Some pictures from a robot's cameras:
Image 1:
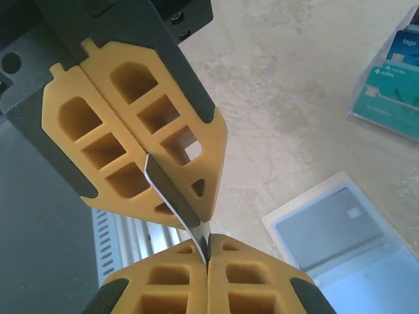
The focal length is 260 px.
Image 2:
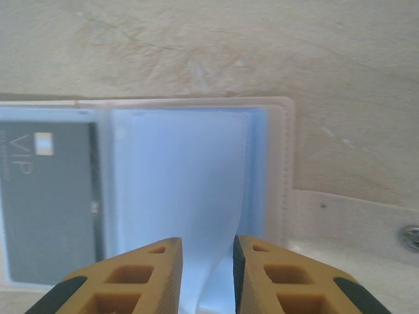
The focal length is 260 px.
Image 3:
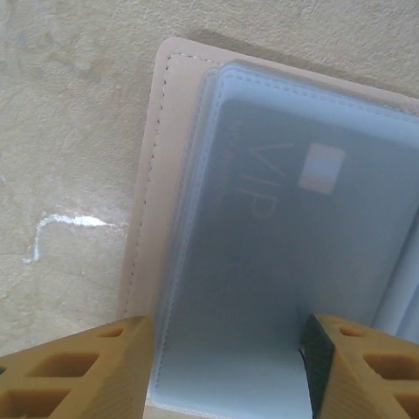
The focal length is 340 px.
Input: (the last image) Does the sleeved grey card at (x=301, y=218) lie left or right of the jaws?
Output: Right.
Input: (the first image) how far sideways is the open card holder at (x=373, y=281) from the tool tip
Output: Right by 0.146 m.
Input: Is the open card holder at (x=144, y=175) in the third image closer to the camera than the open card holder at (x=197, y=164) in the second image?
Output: Yes.
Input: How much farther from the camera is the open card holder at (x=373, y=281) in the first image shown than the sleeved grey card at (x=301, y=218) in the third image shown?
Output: 0.139 m.
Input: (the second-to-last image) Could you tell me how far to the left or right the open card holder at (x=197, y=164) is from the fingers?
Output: Left by 0.006 m.
